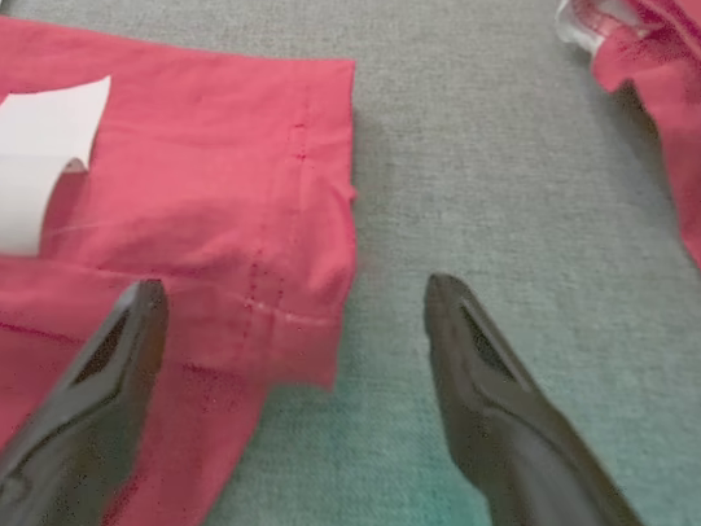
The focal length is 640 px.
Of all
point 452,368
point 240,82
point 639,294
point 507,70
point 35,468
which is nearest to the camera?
point 35,468

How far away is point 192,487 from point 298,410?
1.02 inches

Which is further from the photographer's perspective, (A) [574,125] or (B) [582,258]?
(A) [574,125]

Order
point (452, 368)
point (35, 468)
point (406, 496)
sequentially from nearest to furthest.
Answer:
point (35, 468) → point (452, 368) → point (406, 496)

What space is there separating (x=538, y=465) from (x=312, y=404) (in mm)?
64

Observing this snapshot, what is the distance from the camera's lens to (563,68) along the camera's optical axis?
0.685 ft

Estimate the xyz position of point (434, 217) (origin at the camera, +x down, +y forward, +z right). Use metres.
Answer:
(-0.012, 0.164, 0.021)

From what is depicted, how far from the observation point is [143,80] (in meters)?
0.169

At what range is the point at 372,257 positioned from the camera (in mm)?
155

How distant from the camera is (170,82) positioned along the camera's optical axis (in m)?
0.170

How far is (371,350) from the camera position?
13.9 cm

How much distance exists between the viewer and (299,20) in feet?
0.747

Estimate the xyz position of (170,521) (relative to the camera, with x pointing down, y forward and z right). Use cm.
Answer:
(4.6, 11.2, -3.2)

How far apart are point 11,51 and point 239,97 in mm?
63

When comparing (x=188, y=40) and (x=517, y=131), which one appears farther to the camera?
(x=188, y=40)

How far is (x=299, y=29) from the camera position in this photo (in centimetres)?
22.4

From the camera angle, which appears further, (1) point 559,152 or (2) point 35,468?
(1) point 559,152

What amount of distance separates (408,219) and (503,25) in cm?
10.4

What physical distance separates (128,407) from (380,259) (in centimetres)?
8.3

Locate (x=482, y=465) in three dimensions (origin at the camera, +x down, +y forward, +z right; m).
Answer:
(0.025, 0.083, 0.016)

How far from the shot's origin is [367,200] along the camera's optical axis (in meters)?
0.167

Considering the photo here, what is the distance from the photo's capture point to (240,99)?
0.171 m

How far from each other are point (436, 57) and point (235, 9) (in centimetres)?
8.0
